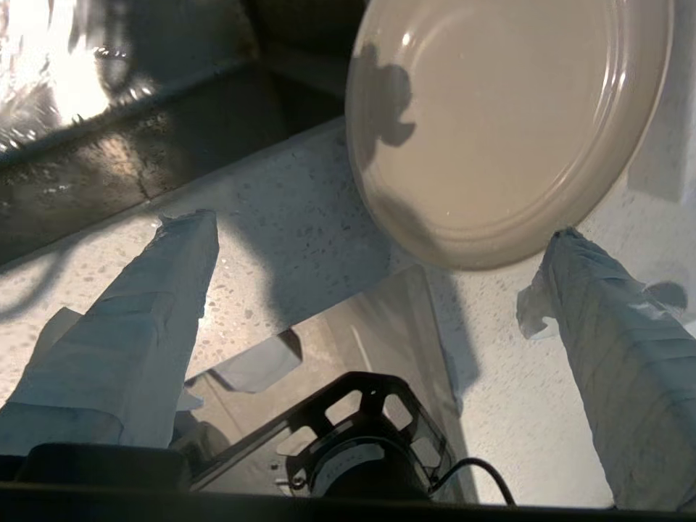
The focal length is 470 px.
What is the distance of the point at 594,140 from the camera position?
0.944ft

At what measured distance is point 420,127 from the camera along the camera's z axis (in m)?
0.249

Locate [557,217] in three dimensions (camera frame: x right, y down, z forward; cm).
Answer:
(12.8, -2.6, 28.7)

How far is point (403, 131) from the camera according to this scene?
24.7cm

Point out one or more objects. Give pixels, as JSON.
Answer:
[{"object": "cream plate", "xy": [494, 123]}, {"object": "desk", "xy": [306, 210]}]

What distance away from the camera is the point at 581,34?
259 mm

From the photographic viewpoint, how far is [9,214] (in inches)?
11.65

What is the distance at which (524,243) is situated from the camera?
28.5 centimetres

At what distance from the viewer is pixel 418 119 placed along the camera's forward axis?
0.247m

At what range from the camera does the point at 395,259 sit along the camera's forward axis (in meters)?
0.284

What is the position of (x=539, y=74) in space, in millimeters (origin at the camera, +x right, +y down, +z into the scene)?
(106, -103, 260)
